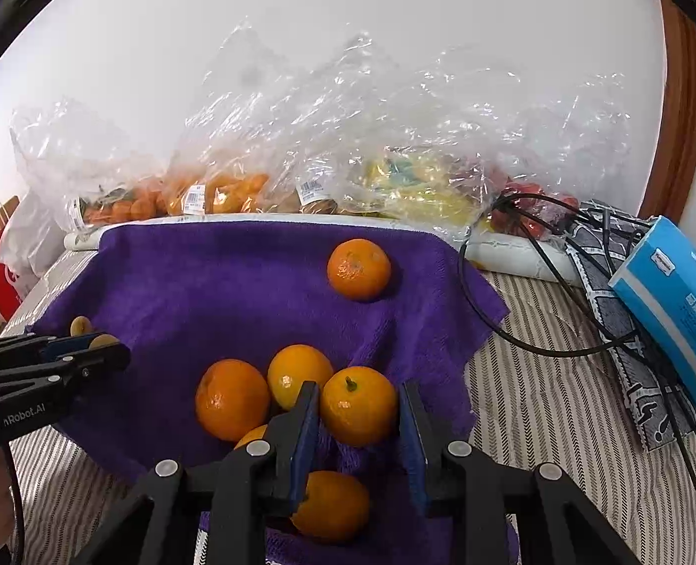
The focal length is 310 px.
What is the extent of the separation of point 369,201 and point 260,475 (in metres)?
0.22

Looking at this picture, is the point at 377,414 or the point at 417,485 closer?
the point at 417,485

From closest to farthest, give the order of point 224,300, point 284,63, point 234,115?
1. point 224,300
2. point 284,63
3. point 234,115

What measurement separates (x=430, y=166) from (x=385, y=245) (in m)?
0.08

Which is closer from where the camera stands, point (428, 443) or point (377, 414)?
point (428, 443)

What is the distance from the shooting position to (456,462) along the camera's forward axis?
6.7cm

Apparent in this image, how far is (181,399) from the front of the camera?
15.6 cm

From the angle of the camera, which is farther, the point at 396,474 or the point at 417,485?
the point at 396,474

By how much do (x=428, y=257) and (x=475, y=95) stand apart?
199mm

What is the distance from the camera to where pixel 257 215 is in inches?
10.33

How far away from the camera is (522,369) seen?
0.16 metres

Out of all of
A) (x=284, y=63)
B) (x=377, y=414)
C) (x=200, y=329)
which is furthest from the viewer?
(x=284, y=63)

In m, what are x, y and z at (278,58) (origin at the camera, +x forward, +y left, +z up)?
(0.272, 0.080, 0.255)

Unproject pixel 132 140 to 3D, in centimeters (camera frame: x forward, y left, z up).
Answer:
(32.7, 31.1, 21.5)

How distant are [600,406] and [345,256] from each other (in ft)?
0.65

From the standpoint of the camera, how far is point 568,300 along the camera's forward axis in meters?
0.21

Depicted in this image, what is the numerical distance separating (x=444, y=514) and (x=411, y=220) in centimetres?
20.4

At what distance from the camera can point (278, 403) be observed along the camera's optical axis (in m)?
0.14

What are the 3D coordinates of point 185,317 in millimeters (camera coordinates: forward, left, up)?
(211, 126, -24)

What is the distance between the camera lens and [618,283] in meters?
0.16

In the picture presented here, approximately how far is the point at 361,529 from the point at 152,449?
0.413 feet

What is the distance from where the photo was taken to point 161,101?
295 millimetres

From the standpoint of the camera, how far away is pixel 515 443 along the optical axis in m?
0.13
